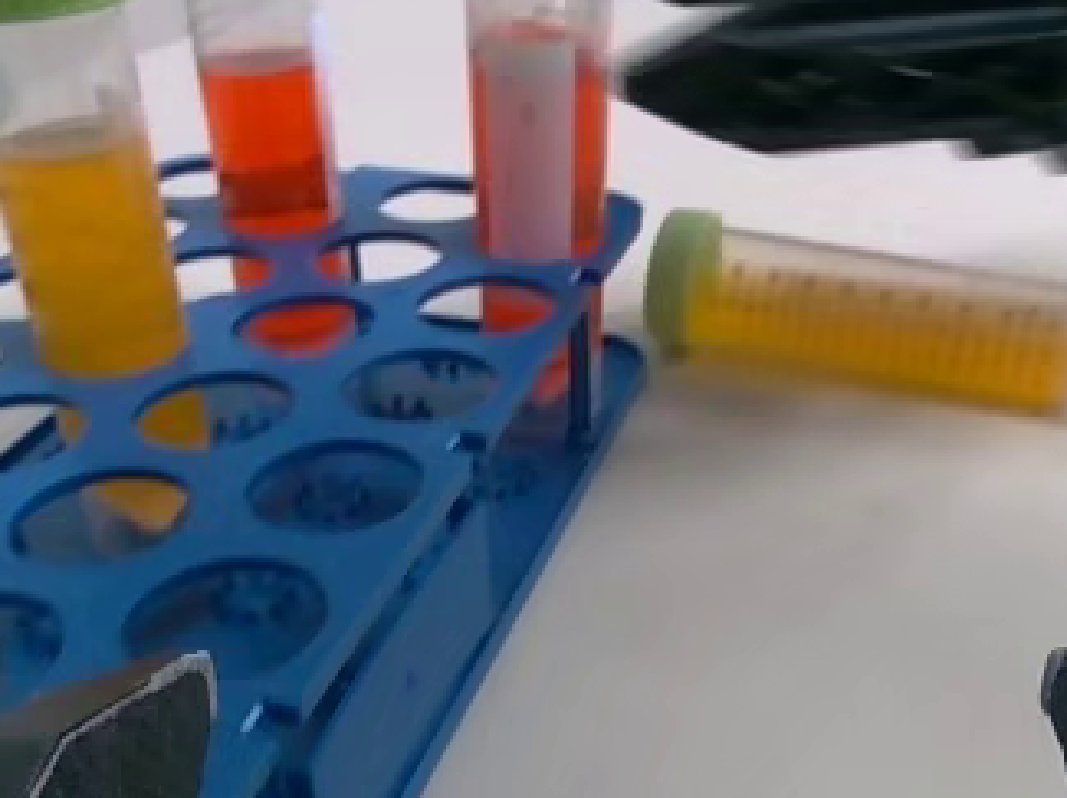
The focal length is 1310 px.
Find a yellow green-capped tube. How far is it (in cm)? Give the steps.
Location: (881, 323)
Edge pixels: (871, 393), (898, 261)
Span in pixels = √((898 - 871)² + (393 - 261)²) = 135 px
Physical span ≈ 3.3 cm
Depth = focal length × physical span / span in pixels = 1310 × 3.3 / 135 = 32.0 cm
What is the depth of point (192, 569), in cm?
19.0
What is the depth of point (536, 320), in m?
0.27
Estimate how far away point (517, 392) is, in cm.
23.2
